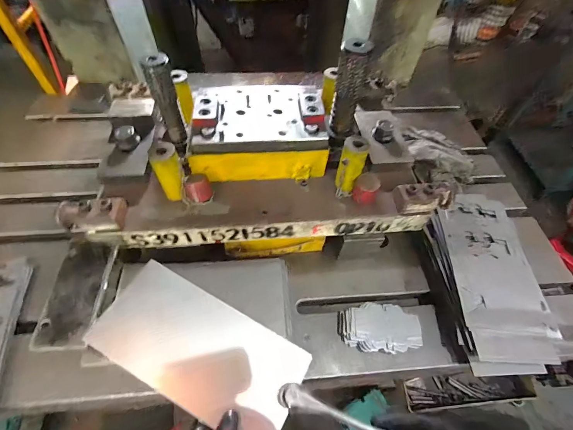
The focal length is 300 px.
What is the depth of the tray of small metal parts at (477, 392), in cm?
69.8
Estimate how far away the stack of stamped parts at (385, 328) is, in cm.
50.2
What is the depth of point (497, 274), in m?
0.515
